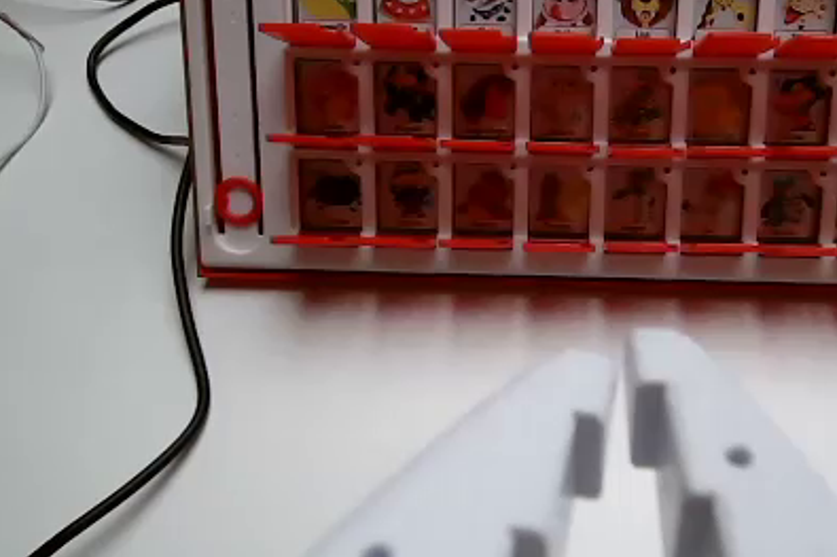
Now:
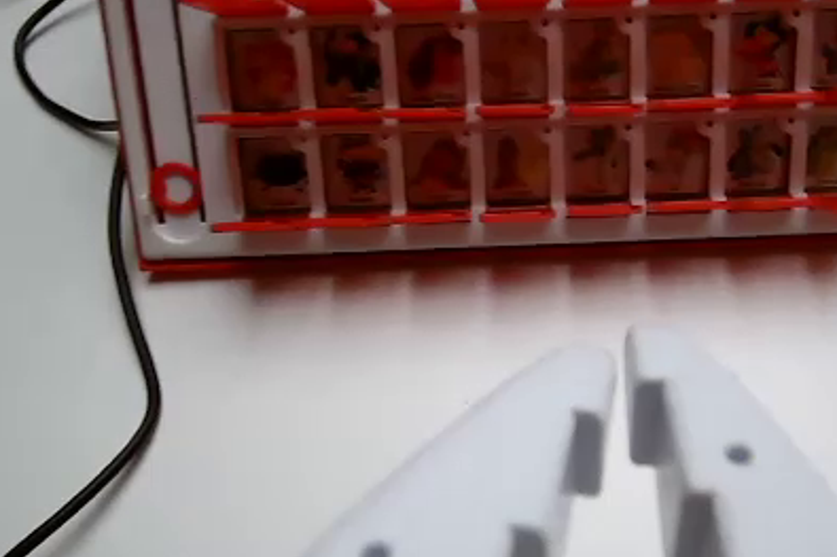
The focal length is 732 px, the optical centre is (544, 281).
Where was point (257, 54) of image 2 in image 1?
[323, 82]
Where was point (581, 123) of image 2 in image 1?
[622, 164]
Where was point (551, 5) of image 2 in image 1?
[601, 52]
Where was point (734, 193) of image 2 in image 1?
[765, 239]
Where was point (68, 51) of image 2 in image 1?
[139, 69]
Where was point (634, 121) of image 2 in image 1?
[673, 165]
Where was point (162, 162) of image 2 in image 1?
[226, 176]
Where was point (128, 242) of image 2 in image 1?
[188, 249]
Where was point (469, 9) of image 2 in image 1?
[524, 52]
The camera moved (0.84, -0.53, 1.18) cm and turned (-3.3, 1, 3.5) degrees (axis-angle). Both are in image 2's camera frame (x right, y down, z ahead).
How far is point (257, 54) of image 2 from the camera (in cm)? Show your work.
Same point in image 1: (323, 82)
Lens distortion: small
Corrected for the turn = (323, 82) rotated by (3.3, -1, -3.5) degrees = (292, 49)
Shift in x = 292 - 257 = 35 px
Pixels from centre = 292 - 544 = -252 px
Depth = (focal length × move right - pixels from centre × move ahead) / shift = (732 × 0.84 - (-252) × 1.18) / 35 = (614.88 - (-297.36)) / 35 = 912.24 / 35 = 26.1 cm
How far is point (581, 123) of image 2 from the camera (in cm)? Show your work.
Same point in image 1: (622, 164)
Lens distortion: small
Corrected for the turn = (622, 164) rotated by (3.3, -1, -3.5) degrees = (601, 116)
Shift in x = 601 - 581 = 20 px
Pixels from centre = 601 - 544 = 57 px
Depth = (focal length × move right - pixels from centre × move ahead) / shift = (732 × 0.84 - 57 × 1.18) / 20 = (614.88 - 67.26) / 20 = 547.62 / 20 = 27.4 cm
